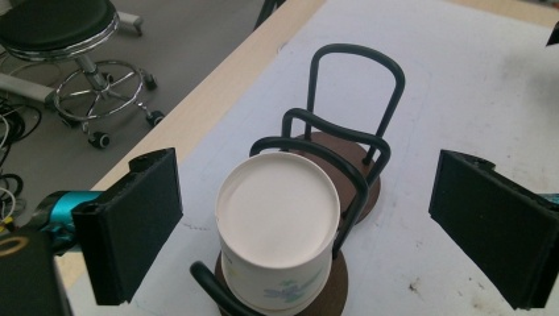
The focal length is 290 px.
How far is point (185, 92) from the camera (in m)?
1.233
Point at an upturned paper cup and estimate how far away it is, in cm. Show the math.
Pixel: (277, 224)
Opposite edges: (219, 233), (336, 233)
Size in the image = 336 - 219 = 117 px
Physical size ~ 4.8 cm
Distance = focal length * physical size / size in the image = 290 * 4.8 / 117 = 11.9 cm
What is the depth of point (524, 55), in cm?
41.2
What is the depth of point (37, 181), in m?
1.000
